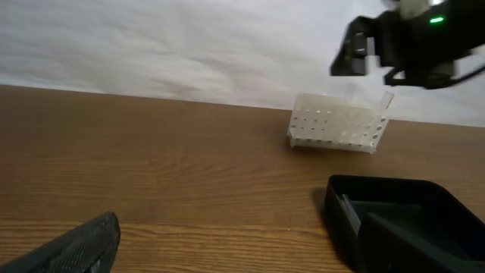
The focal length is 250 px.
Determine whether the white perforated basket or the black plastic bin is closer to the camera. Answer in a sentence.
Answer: The black plastic bin is closer to the camera.
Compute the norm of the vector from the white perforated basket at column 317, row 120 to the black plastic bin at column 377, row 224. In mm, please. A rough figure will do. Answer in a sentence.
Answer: It's about 399 mm.
